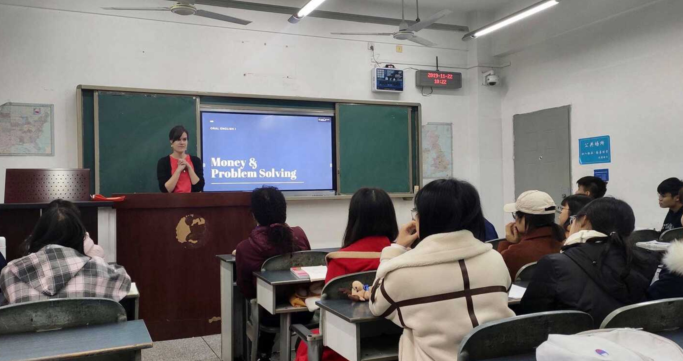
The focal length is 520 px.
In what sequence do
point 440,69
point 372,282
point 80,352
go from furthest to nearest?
point 440,69 → point 372,282 → point 80,352

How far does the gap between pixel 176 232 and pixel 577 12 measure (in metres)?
4.86

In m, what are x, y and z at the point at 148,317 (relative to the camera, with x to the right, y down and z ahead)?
(-1.44, 1.02, 3.89)

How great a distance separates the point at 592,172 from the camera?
5.79m

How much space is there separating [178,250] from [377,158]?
9.82ft

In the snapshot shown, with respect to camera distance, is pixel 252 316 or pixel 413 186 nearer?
pixel 252 316

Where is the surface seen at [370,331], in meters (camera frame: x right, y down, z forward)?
(0.12, 0.62, 2.14)

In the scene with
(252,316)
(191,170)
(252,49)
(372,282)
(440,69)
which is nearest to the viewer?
(372,282)

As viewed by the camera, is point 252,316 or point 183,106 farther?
point 183,106

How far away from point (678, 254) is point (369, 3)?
17.0 ft

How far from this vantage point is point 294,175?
19.4 feet

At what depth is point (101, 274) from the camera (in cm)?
212

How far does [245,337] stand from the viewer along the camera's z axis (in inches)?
134

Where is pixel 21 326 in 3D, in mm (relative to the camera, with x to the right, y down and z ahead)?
(-1056, 483, 1722)

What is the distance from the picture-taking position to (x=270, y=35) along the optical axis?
585 centimetres

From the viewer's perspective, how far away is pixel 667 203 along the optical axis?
14.8 ft

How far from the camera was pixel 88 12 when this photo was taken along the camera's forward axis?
5081 mm

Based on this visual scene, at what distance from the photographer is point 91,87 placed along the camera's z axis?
16.3 feet

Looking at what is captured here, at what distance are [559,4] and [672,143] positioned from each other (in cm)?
208

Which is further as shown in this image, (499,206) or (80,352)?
(499,206)

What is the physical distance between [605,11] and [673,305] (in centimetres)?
476

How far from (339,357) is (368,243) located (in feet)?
1.60

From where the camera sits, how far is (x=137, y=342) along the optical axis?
159cm
